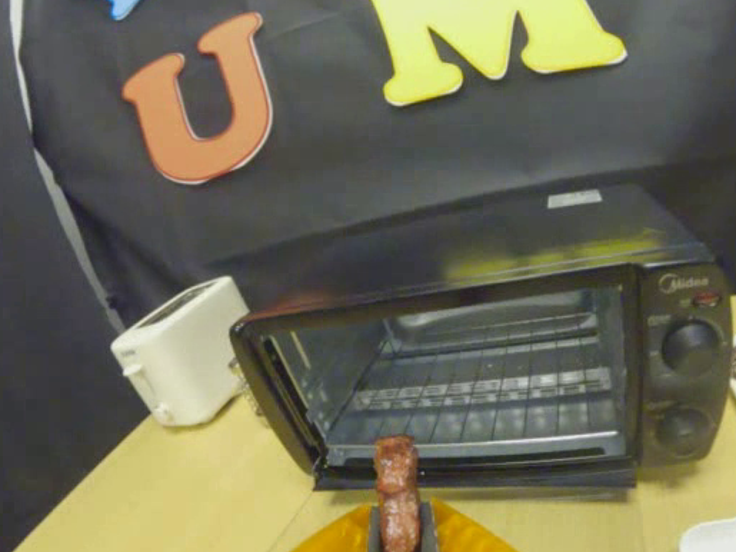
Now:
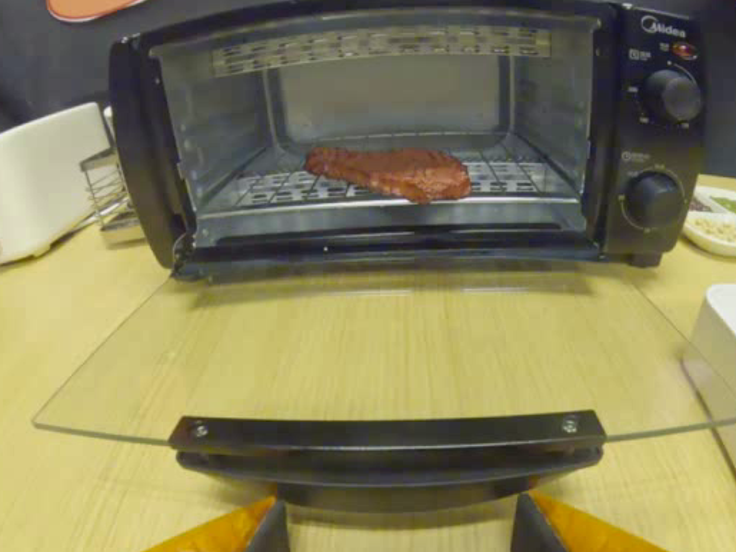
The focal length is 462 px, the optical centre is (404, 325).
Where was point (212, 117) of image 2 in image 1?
[326, 354]
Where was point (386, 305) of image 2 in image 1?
[469, 517]
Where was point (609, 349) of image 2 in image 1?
out of view
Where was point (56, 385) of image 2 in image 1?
out of view
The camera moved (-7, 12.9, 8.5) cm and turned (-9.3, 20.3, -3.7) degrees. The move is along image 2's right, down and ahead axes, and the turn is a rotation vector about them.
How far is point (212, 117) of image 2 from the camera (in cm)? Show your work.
Match in image 1: (326, 354)
Lens distortion: too large to triangulate
Depth by eye: about 28.1 cm
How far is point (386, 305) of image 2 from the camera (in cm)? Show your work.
Match in image 1: (469, 517)
Lens distortion: too large to triangulate
Depth by eye: about 26.2 cm
